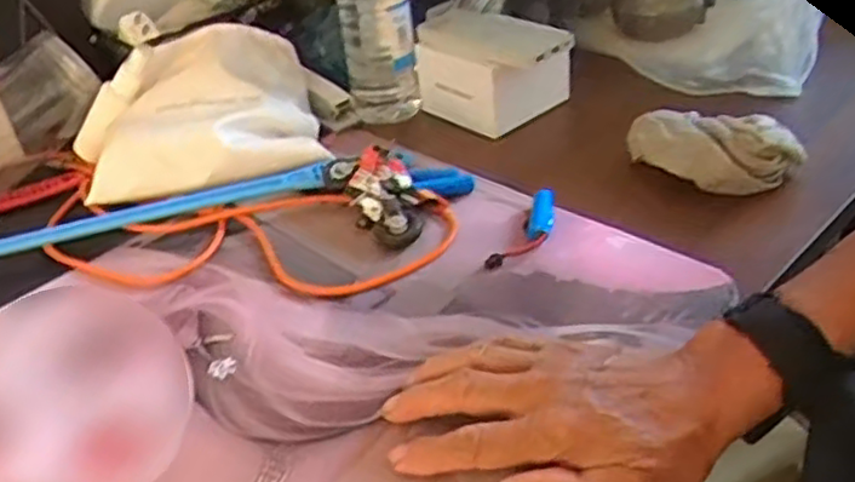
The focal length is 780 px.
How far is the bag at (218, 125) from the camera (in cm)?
68.8
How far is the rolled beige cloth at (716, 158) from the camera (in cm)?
61.0
